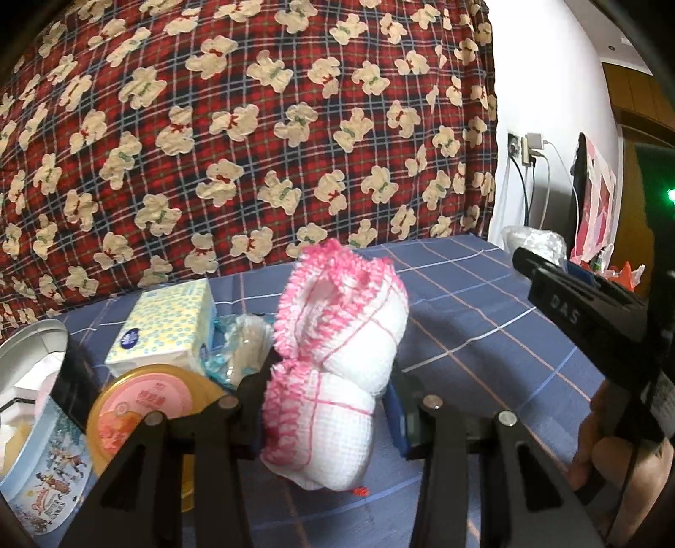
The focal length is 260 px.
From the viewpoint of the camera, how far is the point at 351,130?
15.84 inches

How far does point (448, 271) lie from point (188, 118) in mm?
473

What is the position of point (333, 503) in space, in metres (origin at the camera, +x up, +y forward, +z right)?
(-0.137, 0.108, -0.001)

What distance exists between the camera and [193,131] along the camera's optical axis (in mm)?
290

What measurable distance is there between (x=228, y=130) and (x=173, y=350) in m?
0.312

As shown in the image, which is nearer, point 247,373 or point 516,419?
point 516,419

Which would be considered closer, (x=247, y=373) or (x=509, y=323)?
(x=247, y=373)

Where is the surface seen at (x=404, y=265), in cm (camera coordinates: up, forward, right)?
(1.5, 42.9, 11.4)

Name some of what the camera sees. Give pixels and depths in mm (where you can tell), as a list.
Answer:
- orange-lidded jar [143, 406]: 111 mm
- round tin [29, 425]
- folded pink-edged cloth [333, 371]: 84 mm

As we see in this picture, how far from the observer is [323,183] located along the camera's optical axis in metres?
0.425

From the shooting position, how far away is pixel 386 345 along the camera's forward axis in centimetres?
9.3

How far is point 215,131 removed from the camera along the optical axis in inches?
12.02

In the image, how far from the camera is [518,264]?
6.30 inches

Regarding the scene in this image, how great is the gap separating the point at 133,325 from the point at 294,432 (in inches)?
8.49

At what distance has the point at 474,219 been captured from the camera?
56.3 cm

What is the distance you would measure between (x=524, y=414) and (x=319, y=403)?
0.639 feet

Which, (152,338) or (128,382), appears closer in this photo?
(128,382)

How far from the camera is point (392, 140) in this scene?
0.432 meters
